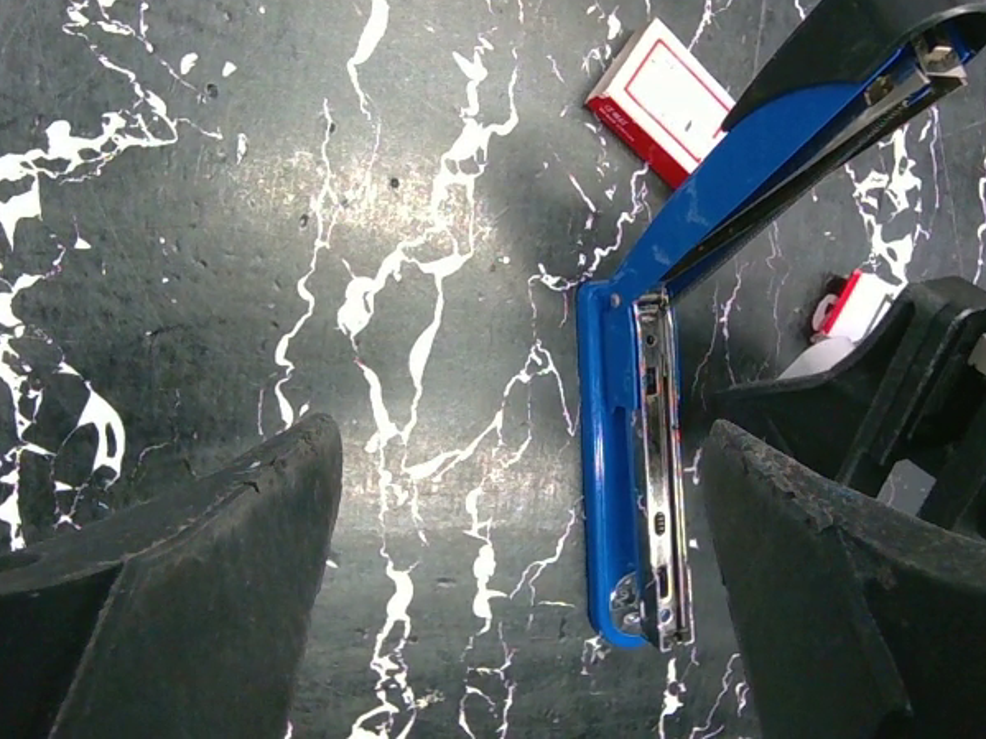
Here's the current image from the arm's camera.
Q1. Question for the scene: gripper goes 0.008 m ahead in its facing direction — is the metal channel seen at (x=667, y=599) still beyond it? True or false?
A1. true

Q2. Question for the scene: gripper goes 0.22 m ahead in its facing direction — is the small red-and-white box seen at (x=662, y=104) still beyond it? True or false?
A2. false

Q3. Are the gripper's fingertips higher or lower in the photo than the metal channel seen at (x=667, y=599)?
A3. higher

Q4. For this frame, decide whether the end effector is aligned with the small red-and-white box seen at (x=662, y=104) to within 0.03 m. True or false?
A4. false

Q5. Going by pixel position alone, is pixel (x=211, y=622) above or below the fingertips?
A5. below

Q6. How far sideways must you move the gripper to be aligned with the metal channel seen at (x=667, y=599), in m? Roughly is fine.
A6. 0.05 m right

